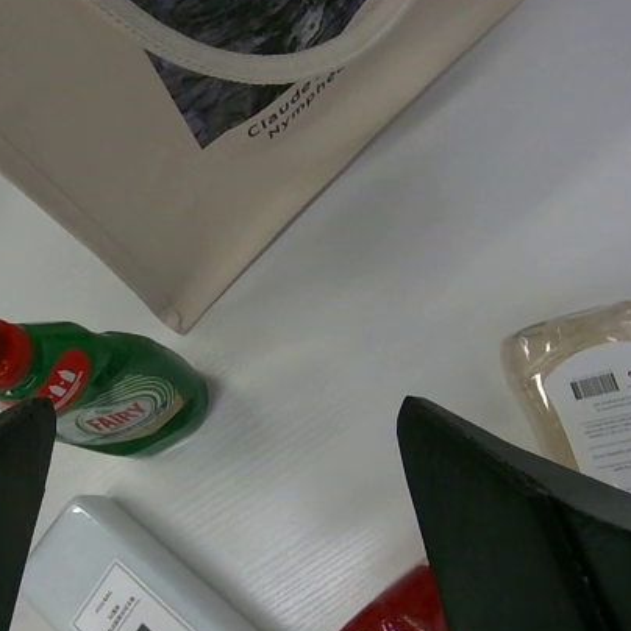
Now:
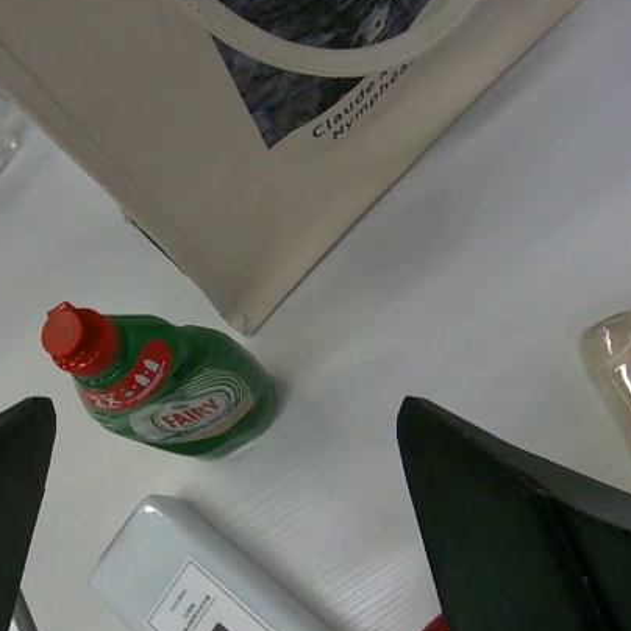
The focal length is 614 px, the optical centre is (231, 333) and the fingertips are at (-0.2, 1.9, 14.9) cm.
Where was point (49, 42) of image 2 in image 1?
out of view
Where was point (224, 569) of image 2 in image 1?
[149, 570]
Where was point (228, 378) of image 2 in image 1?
[153, 383]
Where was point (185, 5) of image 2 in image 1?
[103, 14]
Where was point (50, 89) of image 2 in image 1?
out of view
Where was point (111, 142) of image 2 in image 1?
[28, 146]
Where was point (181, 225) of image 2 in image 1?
[107, 227]
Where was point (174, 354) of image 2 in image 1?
[92, 364]
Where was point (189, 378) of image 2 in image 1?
[111, 385]
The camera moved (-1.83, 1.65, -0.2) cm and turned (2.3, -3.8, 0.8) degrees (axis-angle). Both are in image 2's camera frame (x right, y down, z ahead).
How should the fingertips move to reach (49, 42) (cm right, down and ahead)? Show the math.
Same point in image 1: out of view, so can't triangulate
Estimated depth ~ 23.5 cm
Right of the camera = (x - centre x) * depth / focal length = (49 - 231) * 23.5 / 614 = -7.0 cm
Down from the camera = (y - centre y) * depth / focal length = (42 - 333) * 23.5 / 614 = -11.1 cm
From the fingertips = (right, down, depth) - fingertips = (-7.0, -11.1, 23.5) - (-0.2, 1.9, 14.9) = (-6.8, -13.0, 8.6) cm
Between the fingers? no
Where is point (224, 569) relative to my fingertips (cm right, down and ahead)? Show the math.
Same point in image 1: (149, 570)
Lens distortion: small
Without the rotation = (149, 570) rotated by (-2.3, 3.8, -0.8) degrees = (193, 598)
Shift in x = 193 - 224 = -31 px
Pixels from centre = 193 - 231 = -38 px
Depth = (focal length * move right - pixels from centre * move ahead) / shift = (614 * (-1.83) - (-38) * (-0.2)) / (-31) = (-1123.62 - 7.6) / (-31) = -1131.22 / (-31) = 36.5 cm
Right of the camera = (x - centre x) * depth / focal length = (224 - 231) * 36.5 / 614 = -0.4 cm
Down from the camera = (y - centre y) * depth / focal length = (569 - 333) * 36.5 / 614 = 14.0 cm
From the fingertips = (right, down, depth) - fingertips = (-0.4, 14.0, 36.5) - (-0.2, 1.9, 14.9) = (-0.2, 12.1, 21.6) cm
Between the fingers? no
